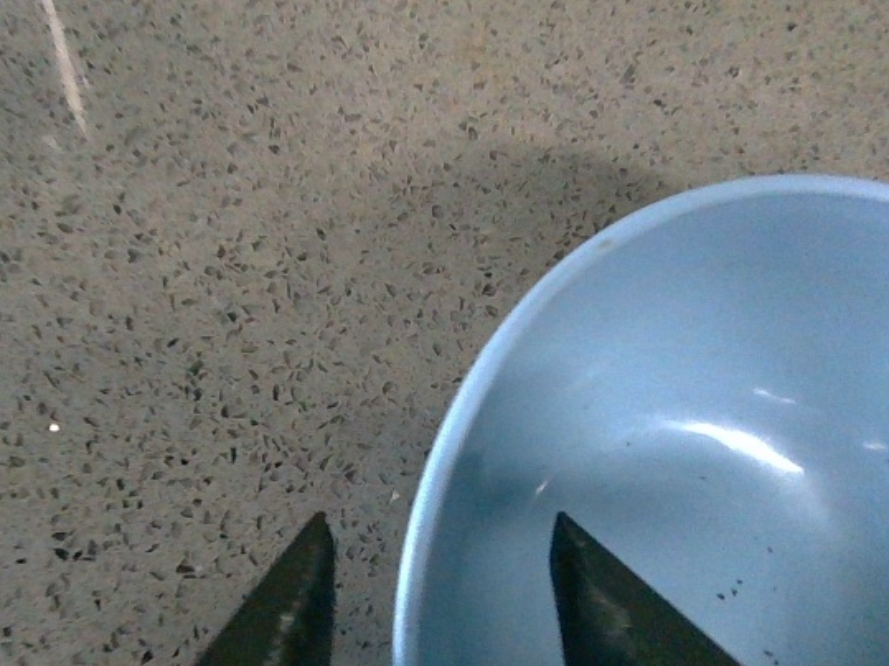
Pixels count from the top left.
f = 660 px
Query: Estimate how far the blue bowl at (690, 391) sits to the left or right of the gripper tips.
Result: 52 mm right
